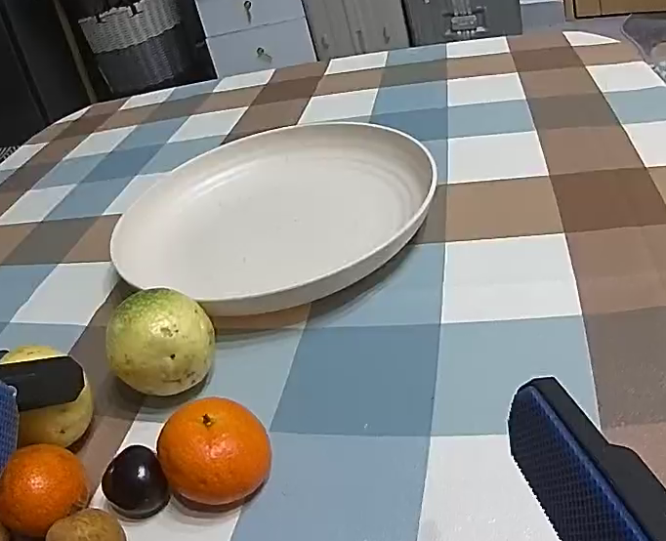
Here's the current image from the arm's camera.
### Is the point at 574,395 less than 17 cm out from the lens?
no

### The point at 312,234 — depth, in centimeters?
Depth: 35.1 cm.

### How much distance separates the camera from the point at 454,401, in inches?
Estimated at 9.2 in.

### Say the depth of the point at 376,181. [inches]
The point at 376,181 sits about 15.1 in away.

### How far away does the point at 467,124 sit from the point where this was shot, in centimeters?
It's about 44.1 cm away.

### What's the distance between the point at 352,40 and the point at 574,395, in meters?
About 1.744 m.

